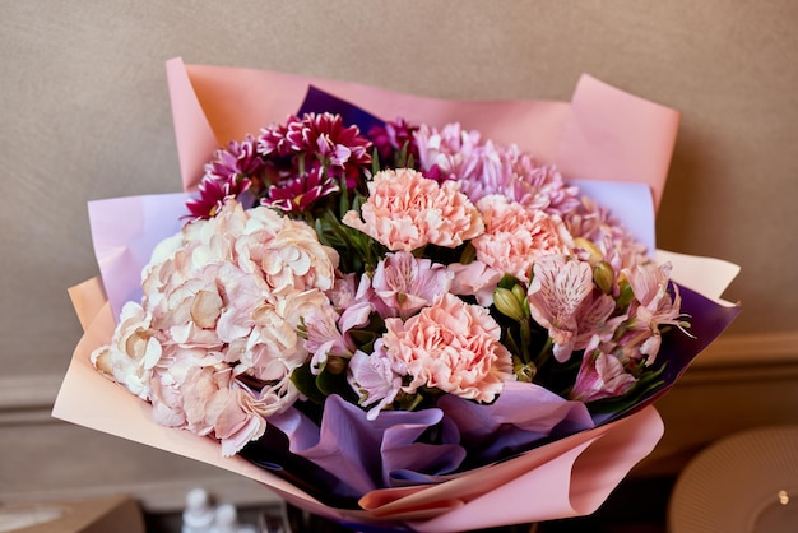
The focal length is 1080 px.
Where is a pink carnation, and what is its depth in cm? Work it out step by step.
Position in the image: (416, 212)
Edge pixels: (348, 212), (481, 219)
Size in pixels = √((481 - 348)² + (219 - 212)²) = 133 px
Actual size ≈ 7.3 cm
Distance = focal length · actual size / size in pixels = 1080 · 7.3 / 133 = 59.3 cm
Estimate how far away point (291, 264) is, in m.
0.579
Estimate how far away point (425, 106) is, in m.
0.764
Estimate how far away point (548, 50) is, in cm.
81.1
